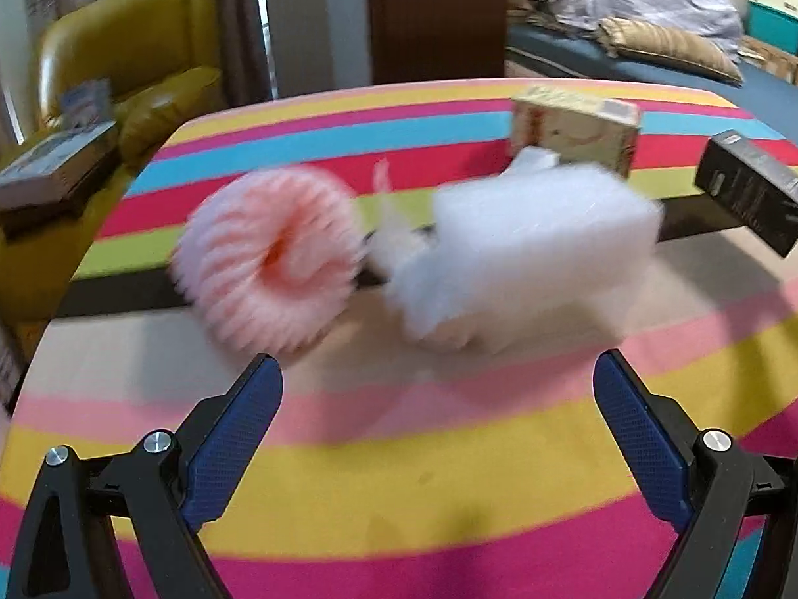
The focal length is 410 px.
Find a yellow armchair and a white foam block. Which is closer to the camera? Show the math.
Yellow armchair: at (150, 37), depth ~ 97.5 cm
White foam block: at (522, 245), depth ~ 13.6 cm
Compare the depths: 13.6 < 97.5
Answer: white foam block
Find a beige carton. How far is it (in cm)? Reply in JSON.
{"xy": [581, 127], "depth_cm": 27.3}
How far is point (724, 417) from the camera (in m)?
0.14
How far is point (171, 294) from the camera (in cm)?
20.4
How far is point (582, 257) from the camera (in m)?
0.14
